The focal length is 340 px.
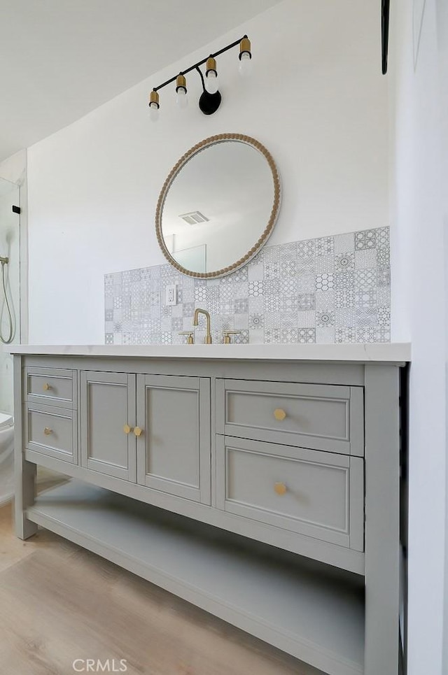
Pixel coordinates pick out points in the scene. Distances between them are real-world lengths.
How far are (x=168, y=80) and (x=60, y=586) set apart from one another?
2385 millimetres

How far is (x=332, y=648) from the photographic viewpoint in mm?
848

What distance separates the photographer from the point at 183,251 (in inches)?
69.9

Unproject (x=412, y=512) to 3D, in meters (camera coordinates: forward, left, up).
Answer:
(0.66, -0.36, -0.34)

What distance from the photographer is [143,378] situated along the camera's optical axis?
1.19m

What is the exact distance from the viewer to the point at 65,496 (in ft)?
5.45

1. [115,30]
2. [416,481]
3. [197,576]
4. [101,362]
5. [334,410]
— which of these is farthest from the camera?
[115,30]

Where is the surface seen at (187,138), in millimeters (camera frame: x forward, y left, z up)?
(1792, 193, 1046)

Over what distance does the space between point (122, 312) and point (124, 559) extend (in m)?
1.28

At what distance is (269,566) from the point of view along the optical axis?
1.15 metres

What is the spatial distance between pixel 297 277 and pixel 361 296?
277 millimetres

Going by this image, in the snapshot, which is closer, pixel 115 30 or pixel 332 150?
pixel 332 150

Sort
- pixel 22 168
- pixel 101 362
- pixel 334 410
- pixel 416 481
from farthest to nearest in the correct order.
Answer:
pixel 22 168
pixel 101 362
pixel 334 410
pixel 416 481

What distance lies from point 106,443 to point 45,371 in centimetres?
48

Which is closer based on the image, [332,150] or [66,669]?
[66,669]

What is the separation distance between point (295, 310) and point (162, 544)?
3.46 feet

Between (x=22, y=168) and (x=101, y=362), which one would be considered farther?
(x=22, y=168)

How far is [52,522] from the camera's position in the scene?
4.73 feet

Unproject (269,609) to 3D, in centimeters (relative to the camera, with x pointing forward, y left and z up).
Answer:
(96, -13, -76)

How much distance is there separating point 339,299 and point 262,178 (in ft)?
2.16

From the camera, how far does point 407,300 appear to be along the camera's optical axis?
30.6 inches

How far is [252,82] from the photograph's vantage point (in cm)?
159

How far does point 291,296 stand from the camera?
148 cm
